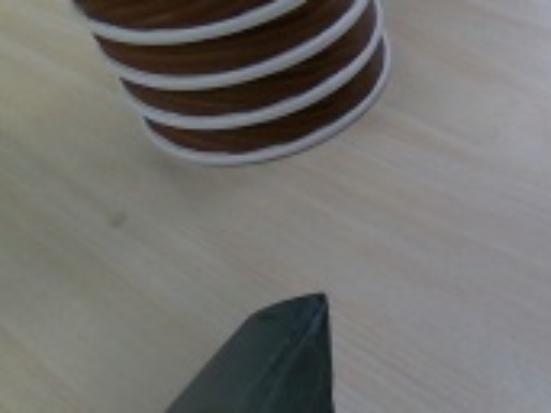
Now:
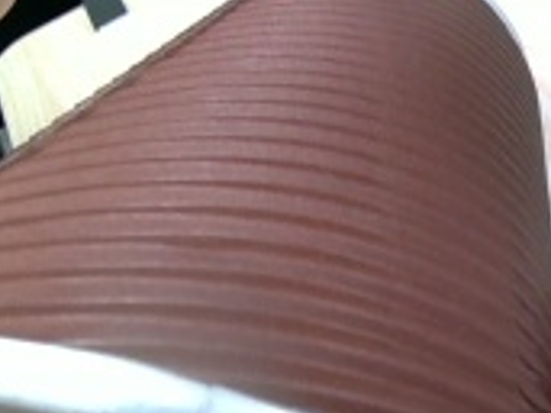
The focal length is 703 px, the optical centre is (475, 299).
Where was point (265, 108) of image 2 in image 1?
out of view
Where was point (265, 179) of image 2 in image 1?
out of view
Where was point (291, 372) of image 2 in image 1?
out of view
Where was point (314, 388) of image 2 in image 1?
out of view
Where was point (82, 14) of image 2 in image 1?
out of view
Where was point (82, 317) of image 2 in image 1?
out of view
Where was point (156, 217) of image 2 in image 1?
out of view
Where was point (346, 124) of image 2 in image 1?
out of view
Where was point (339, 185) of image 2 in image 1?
out of view
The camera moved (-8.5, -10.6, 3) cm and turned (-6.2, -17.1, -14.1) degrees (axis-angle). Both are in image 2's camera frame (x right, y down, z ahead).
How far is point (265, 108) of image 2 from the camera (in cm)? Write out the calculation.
In image 1: out of view, so can't triangulate
Depth by eye ~ 8.1 cm
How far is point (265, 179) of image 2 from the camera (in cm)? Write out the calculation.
In image 1: out of view, so can't triangulate
Depth by eye ~ 7.2 cm
